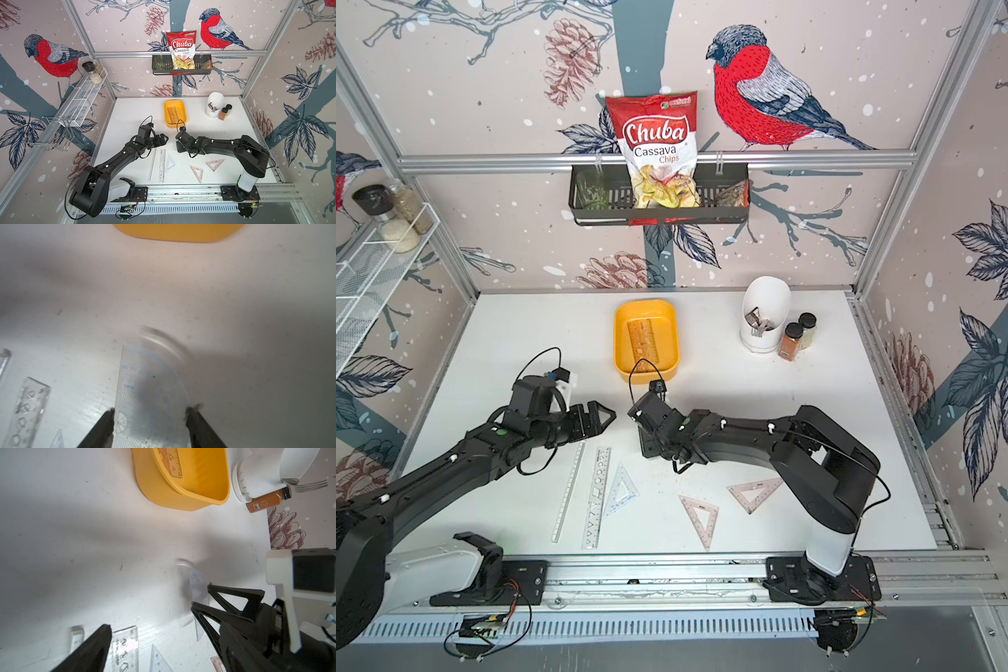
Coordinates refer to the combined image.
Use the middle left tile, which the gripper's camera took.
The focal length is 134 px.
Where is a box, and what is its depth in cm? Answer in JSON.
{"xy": [178, 232], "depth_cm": 11.9}
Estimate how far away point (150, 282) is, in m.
0.13
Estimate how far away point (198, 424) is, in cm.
7.8
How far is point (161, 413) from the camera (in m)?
0.12
